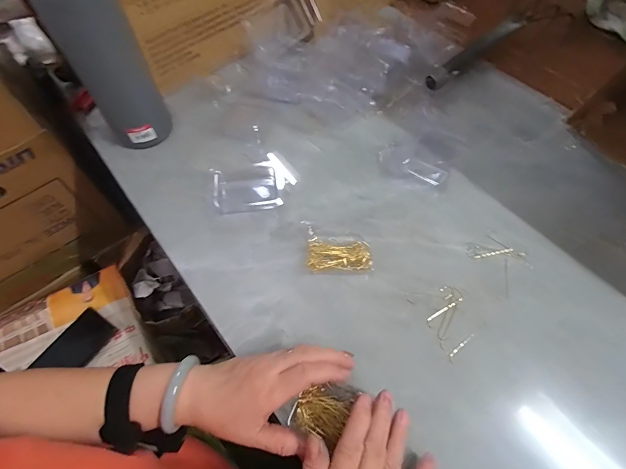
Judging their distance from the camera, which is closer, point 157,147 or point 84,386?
point 84,386

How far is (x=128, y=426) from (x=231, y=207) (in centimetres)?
26.0

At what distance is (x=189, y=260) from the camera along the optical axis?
0.417 meters

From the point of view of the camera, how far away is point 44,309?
651mm

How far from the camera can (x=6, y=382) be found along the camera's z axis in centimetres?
30.3

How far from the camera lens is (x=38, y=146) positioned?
21.88 inches

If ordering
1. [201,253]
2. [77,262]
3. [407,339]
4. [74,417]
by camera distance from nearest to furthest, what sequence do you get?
[74,417] < [407,339] < [201,253] < [77,262]

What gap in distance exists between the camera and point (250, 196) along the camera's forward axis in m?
0.458

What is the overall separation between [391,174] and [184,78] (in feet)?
1.228

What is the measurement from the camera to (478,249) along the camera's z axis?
0.424 meters

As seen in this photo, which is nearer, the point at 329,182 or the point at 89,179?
the point at 329,182

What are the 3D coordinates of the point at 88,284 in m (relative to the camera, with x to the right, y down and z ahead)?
(-0.451, 0.099, 0.685)

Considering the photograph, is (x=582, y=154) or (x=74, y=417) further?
(x=582, y=154)

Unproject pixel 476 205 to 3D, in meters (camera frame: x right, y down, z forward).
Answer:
(0.209, -0.037, 0.454)

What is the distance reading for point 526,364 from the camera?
35.3cm

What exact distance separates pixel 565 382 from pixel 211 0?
65.9cm

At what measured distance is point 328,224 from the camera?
1.446 feet

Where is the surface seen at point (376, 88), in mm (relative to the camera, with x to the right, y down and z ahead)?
(100, -230, 551)

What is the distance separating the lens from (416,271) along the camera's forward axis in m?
0.412

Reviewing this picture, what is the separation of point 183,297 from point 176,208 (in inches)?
13.95

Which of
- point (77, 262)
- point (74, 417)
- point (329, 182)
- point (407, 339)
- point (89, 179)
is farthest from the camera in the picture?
point (77, 262)

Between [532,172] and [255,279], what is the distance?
39.5 centimetres

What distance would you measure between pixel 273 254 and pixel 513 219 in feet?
1.001
